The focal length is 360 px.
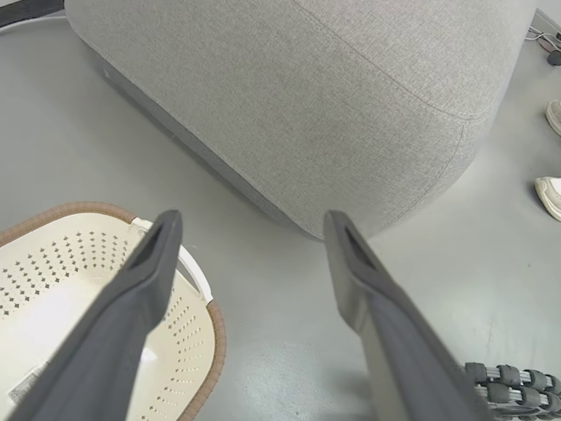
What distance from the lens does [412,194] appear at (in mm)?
346

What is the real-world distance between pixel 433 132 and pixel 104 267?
35.7 centimetres

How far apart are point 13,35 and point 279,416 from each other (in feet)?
2.118

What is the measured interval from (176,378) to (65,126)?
1.169ft

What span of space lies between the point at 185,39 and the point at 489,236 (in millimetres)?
640

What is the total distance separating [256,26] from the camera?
30.7 cm

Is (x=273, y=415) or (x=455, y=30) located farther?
(x=273, y=415)

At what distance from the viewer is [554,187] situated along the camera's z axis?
79.0 centimetres

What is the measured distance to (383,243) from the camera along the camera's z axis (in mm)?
591

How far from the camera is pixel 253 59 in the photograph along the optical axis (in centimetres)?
32.2

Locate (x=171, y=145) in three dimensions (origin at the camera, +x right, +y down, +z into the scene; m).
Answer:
(-0.161, -0.096, 0.508)

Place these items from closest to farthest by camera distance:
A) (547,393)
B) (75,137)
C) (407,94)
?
(407,94) < (547,393) < (75,137)

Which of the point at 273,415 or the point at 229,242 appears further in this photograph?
the point at 229,242

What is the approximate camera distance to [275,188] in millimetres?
403

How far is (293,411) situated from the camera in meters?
0.425

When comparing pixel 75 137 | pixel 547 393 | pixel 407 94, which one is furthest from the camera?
pixel 75 137

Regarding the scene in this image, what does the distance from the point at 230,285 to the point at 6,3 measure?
515mm

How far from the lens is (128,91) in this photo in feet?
1.513

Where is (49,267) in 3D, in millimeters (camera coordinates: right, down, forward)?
(-229, 57, 328)

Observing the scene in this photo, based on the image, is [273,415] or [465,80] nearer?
[465,80]

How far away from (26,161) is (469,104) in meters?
0.489

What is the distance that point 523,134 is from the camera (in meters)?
0.931

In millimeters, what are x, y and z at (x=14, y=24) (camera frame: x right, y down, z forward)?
(-399, -281, 476)
